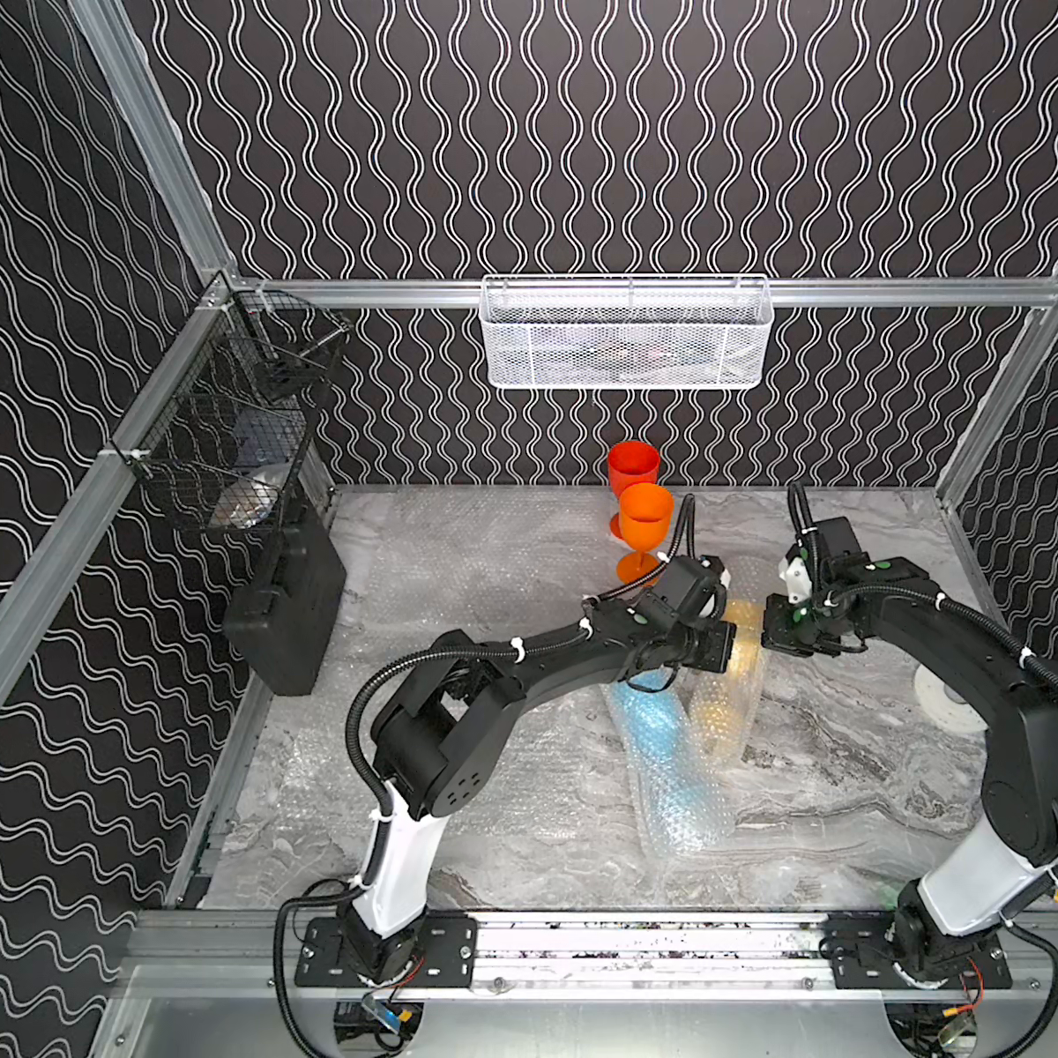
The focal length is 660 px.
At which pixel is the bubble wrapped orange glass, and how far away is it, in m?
(569, 793), 0.878 m
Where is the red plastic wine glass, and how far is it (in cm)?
(635, 461), 108.4 cm
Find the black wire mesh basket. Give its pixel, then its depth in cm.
(225, 443), 95.5 cm
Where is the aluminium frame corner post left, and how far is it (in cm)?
(188, 196), 83.0 cm
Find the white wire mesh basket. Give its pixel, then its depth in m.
(597, 324), 0.610 m
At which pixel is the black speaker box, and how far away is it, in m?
(282, 623), 0.830 m
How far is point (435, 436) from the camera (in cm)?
118.2
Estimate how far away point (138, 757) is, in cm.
78.5
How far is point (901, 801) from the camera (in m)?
0.87
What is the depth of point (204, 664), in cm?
92.2
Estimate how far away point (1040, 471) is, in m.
1.01
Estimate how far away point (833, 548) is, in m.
0.74
